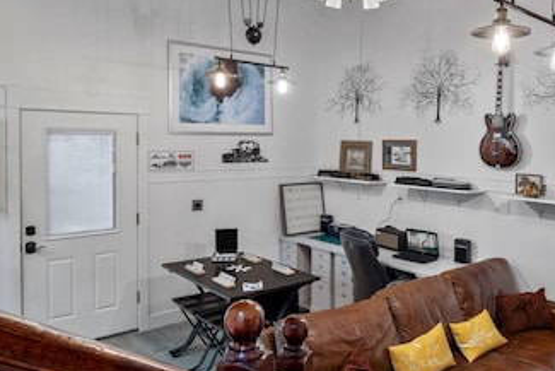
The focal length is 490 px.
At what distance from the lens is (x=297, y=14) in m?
5.67

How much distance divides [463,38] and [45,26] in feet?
12.0

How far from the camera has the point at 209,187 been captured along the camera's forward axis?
210 inches

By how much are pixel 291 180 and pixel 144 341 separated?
2.19 meters

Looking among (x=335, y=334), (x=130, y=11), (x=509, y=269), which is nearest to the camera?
(x=335, y=334)

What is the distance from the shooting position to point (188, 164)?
519cm

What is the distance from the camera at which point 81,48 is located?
15.1 ft

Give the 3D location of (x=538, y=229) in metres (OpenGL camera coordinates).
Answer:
(2.14, -0.38, -3.79)

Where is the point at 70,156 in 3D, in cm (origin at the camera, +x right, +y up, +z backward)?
(-173, 28, -467)

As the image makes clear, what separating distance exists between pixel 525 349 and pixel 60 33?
4.45m

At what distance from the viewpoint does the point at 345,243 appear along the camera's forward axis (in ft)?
14.5

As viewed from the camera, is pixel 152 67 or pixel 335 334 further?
pixel 152 67

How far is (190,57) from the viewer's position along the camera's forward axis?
508cm

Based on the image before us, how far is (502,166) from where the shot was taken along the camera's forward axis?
398 cm

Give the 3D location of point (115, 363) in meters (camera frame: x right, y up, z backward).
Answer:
(-0.23, -0.25, -0.81)

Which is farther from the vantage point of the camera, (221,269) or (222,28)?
(222,28)

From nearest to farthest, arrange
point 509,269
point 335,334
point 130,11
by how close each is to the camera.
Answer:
point 335,334 < point 509,269 < point 130,11

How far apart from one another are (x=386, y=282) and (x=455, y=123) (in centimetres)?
160

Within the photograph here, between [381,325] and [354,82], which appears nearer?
[381,325]

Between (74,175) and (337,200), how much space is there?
2.71 metres

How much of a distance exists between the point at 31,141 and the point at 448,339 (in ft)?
11.9

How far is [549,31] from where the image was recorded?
361 centimetres

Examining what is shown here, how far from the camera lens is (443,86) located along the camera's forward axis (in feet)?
14.8
